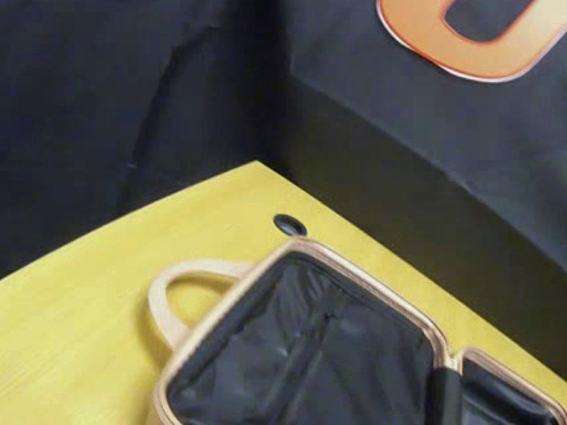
straight-line distance the hinge at <440, 420> to the suitcase at <350, 404>	0.085 metres
depth of the suitcase at <350, 404>	0.283 metres
distance camera to the wooden table at <32, 377>	0.224 metres
farther from lens, the hinge at <440, 420> or the point at <559, 335>	The point at <559, 335>
